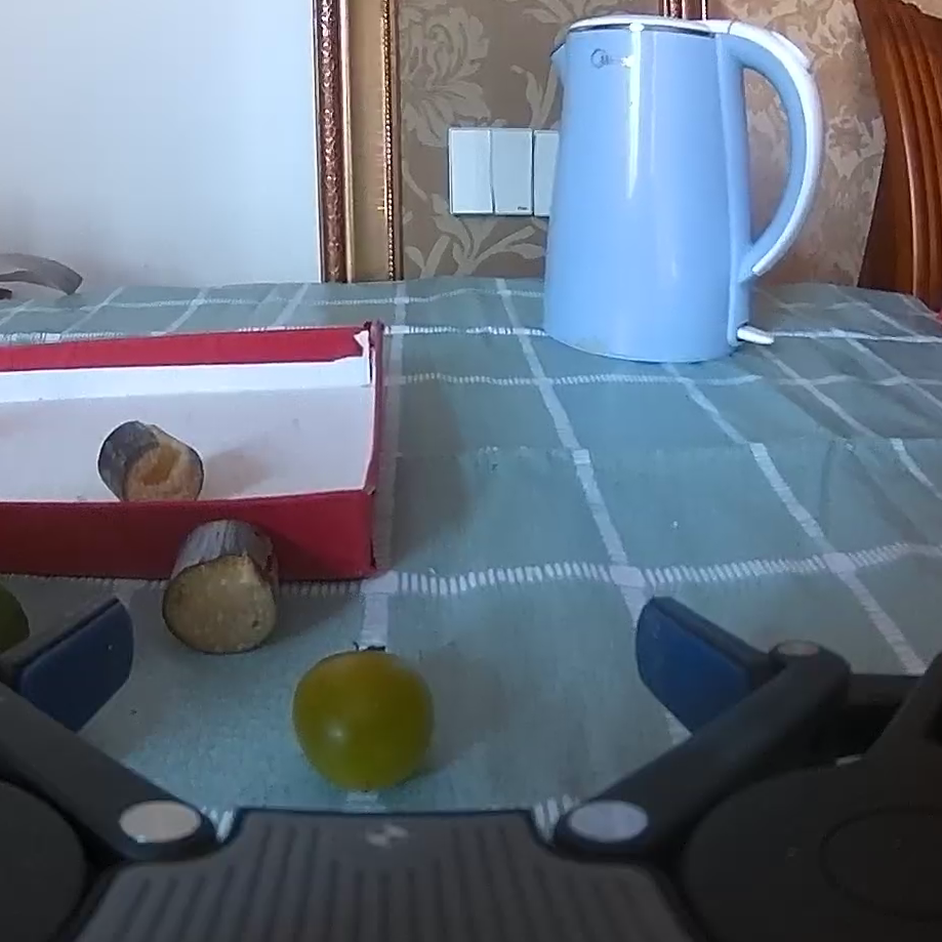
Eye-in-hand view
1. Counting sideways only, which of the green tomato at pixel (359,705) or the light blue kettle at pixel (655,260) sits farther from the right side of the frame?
the green tomato
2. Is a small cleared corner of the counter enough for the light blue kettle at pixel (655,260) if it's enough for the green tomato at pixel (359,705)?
no
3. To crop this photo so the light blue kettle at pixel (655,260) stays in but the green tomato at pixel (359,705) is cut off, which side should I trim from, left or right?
left
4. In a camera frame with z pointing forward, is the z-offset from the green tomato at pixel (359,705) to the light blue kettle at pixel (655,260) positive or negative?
positive
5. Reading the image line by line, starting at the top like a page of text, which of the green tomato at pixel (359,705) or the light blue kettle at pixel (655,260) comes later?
the green tomato
